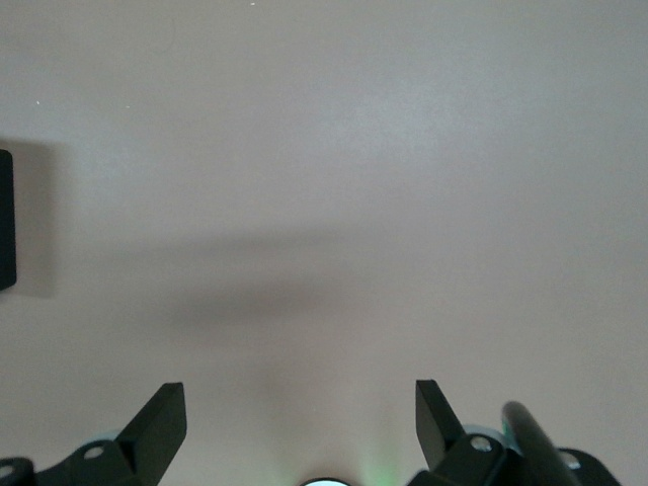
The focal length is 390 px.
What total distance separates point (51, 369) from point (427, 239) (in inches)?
27.12

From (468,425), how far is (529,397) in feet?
0.37

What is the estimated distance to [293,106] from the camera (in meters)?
0.58

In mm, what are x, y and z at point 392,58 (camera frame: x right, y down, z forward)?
(95, -270, 565)

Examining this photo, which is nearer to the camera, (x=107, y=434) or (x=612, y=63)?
(x=612, y=63)

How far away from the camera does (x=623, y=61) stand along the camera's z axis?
1.806 feet

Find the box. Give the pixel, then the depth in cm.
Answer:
[5,217], 61.3 cm

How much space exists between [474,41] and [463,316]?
0.41 m

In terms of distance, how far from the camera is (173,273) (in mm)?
644

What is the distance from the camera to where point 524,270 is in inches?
24.16

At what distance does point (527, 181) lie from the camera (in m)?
0.59

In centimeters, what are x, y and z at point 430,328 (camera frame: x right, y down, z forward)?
(17.0, 13.7, 63.9)

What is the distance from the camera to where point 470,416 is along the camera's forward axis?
665mm

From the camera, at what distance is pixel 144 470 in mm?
122

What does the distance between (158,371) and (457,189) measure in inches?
22.99

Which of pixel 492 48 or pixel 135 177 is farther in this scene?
pixel 135 177

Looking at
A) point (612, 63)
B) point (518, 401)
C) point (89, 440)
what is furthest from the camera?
point (89, 440)

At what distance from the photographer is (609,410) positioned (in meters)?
0.65
